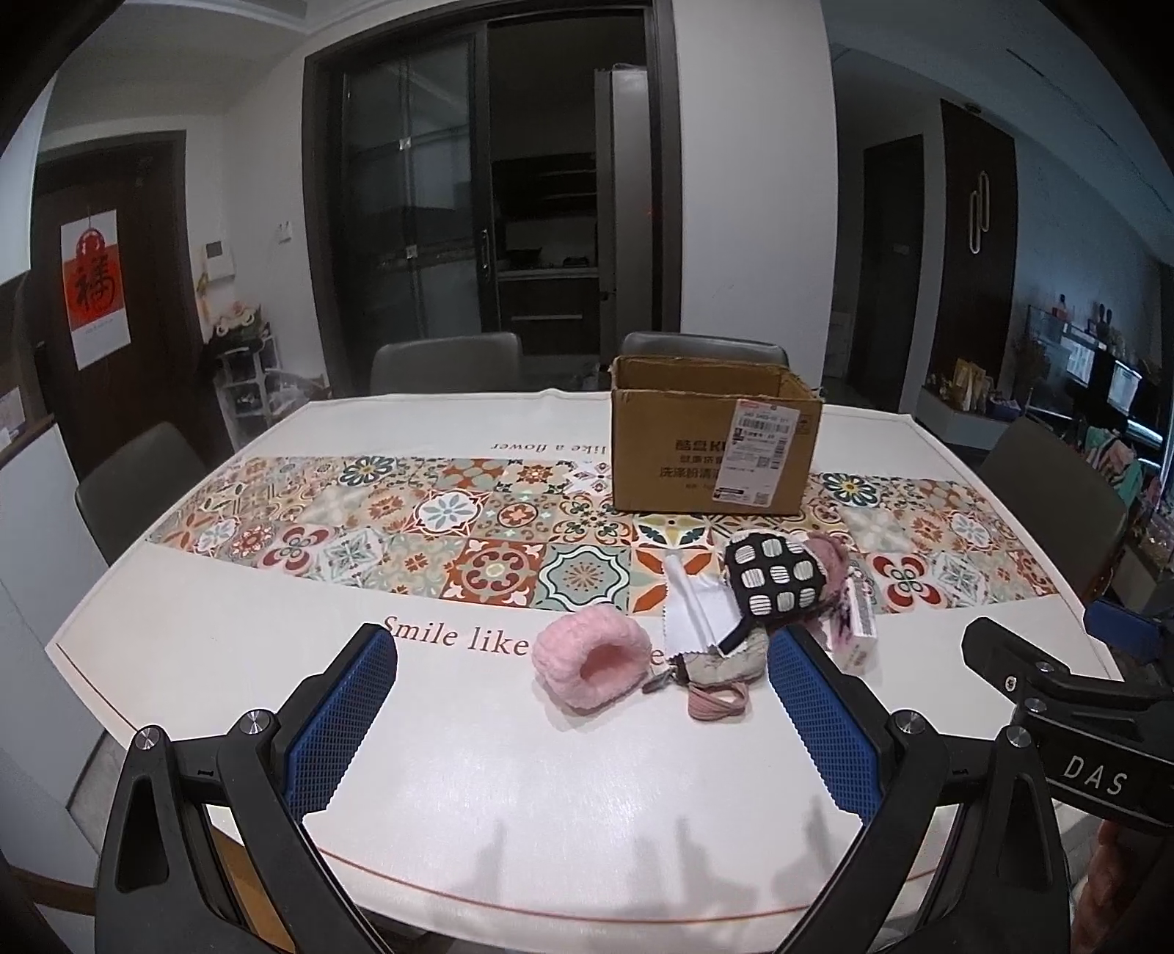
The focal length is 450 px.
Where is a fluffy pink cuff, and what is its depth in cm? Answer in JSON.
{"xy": [593, 654], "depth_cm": 30.9}
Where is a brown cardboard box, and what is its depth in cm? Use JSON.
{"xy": [670, 405], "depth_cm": 45.4}
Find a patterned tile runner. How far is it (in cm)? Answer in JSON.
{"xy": [536, 534], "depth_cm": 50.5}
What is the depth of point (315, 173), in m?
1.306
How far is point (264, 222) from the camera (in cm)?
141.5
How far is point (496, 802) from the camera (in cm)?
25.1
